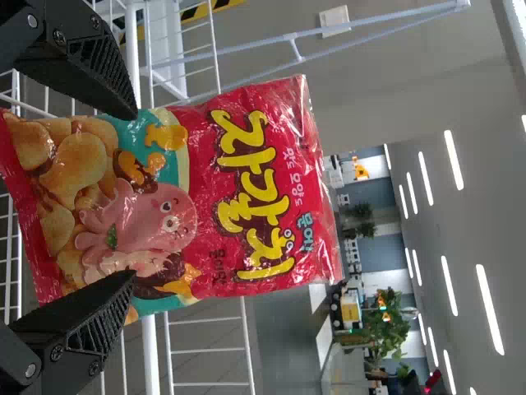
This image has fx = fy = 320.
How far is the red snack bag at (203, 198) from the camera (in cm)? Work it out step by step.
Physical span ≈ 21.5 cm
Endpoints: (20, 222), (323, 184)
Apparent span = √((323 − 20)² + (222 − 184)²) = 305 px
Distance from the camera = focal length × physical span / apparent span = 320 × 21.5 / 305 = 22.6 cm
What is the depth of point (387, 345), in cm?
737.3
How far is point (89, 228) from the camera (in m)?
0.204
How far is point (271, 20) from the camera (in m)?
1.463
